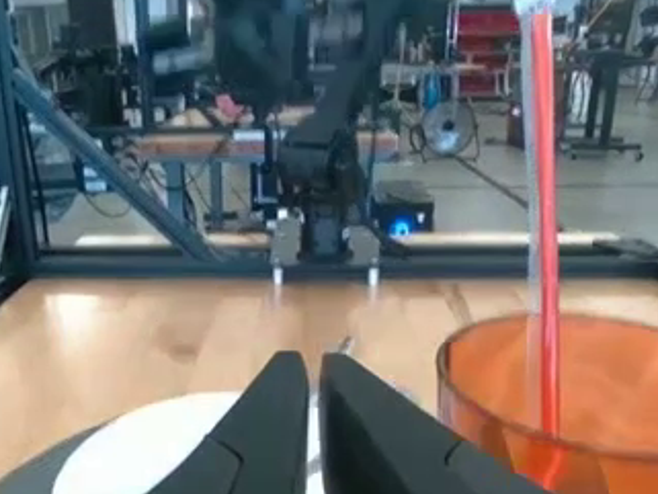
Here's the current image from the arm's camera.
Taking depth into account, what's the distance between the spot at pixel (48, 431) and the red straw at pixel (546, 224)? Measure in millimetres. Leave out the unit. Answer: 364
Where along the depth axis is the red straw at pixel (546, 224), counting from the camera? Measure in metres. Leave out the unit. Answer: 0.245
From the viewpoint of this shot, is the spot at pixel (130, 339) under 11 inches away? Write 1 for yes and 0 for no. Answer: 0
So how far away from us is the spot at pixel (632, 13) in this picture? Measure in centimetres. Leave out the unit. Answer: 457.5
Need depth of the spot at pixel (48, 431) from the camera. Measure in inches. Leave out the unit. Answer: 17.4
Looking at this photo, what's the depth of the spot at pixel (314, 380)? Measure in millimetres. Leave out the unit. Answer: 539
